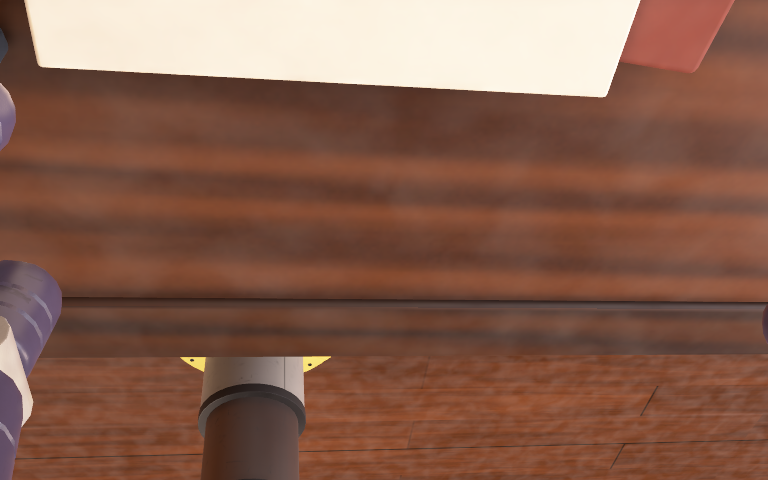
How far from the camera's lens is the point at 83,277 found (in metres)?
0.401

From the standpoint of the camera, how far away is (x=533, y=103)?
1.176 ft

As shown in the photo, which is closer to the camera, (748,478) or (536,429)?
(536,429)

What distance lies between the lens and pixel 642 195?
40.5 centimetres

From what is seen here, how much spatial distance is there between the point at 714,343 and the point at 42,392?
155.9 cm

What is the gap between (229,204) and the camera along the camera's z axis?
1.244 ft

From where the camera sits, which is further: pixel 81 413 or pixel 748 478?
pixel 748 478

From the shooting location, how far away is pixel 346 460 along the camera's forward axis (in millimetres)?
1964

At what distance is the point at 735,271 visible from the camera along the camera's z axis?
1.492 ft

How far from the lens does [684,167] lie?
15.57 inches

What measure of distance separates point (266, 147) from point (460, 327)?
175 millimetres

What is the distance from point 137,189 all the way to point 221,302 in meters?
0.088

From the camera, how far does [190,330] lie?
16.96 inches

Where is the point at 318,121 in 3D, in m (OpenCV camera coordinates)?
(-0.032, -0.058, 0.352)

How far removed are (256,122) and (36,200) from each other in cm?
12.1

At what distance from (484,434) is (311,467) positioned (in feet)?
1.569

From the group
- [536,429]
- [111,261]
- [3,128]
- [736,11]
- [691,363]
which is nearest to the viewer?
[3,128]

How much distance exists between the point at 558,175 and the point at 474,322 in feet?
0.372

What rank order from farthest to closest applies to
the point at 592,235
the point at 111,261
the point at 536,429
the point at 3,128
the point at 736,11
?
the point at 536,429, the point at 592,235, the point at 111,261, the point at 736,11, the point at 3,128

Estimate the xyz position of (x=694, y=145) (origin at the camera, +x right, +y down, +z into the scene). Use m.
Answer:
(0.166, -0.050, 0.386)

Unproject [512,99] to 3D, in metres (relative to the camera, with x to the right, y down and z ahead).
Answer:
(0.063, -0.069, 0.356)

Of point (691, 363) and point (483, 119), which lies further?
point (691, 363)

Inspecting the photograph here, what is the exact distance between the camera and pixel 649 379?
6.125 feet
